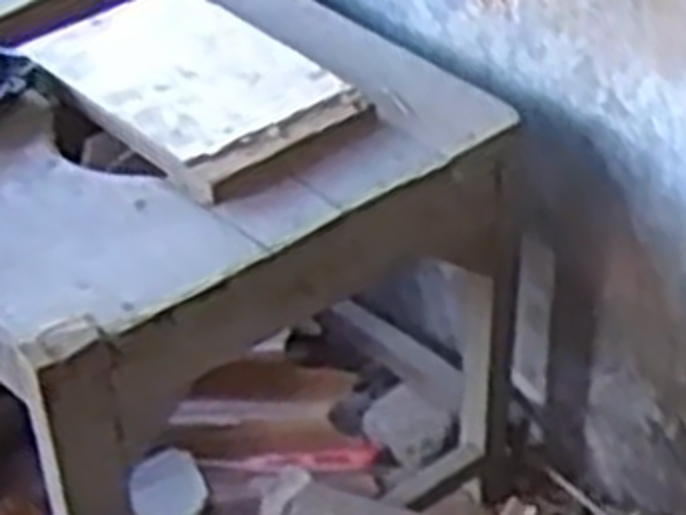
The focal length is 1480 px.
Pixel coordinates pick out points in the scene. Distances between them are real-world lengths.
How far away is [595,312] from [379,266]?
10.81 inches

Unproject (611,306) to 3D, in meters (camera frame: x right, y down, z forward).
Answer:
(0.230, 0.042, 1.253)

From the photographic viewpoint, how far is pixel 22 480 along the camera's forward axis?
4.591ft

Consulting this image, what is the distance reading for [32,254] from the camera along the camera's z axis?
1.067 m

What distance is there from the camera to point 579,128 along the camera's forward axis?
1172 mm

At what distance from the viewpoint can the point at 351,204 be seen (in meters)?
1.082

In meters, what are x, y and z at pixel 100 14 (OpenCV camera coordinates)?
(-0.196, -0.200, 1.268)

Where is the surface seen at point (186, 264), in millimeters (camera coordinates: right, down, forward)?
(-102, 5, 1015)

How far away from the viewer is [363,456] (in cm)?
146.0

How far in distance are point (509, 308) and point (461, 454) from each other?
0.144 metres

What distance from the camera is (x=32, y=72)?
117.7cm

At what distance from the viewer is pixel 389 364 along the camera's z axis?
148.6 cm

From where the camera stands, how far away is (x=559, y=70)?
115.8cm

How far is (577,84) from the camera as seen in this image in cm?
114.8
